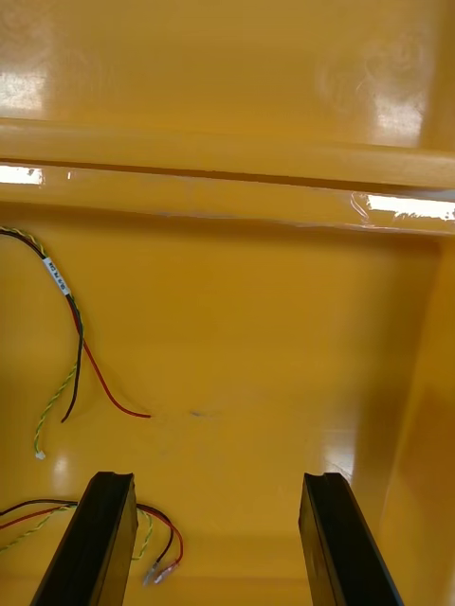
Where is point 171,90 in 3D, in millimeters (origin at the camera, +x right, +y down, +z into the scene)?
(-26, -115, 201)

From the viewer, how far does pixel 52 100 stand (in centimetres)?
19.9

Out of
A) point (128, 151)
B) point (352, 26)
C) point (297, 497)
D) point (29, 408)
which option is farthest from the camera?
point (297, 497)

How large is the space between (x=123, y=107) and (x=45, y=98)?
0.042 metres

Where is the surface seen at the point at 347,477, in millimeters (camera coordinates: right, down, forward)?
(92, 127, 268)

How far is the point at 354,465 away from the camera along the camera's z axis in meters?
0.266

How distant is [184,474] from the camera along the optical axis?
0.260 m

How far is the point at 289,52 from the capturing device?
20.0 centimetres

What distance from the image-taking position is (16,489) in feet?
0.840

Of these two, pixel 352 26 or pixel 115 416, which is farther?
pixel 115 416

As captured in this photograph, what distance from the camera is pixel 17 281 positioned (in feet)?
0.729

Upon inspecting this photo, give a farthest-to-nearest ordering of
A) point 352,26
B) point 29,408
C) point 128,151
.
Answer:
point 29,408, point 352,26, point 128,151

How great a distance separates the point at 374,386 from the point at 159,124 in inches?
8.39

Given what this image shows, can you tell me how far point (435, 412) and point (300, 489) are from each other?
0.353ft

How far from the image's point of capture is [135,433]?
0.250 m

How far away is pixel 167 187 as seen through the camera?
153mm

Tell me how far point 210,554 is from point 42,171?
0.922 feet

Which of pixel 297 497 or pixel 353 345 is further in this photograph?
pixel 297 497

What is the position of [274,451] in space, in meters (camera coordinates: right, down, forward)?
(0.038, 0.103, 0.260)

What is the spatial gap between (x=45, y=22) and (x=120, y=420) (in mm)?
231

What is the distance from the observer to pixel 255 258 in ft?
0.746

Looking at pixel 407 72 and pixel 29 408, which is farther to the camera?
pixel 29 408

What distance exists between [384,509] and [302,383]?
0.124 m
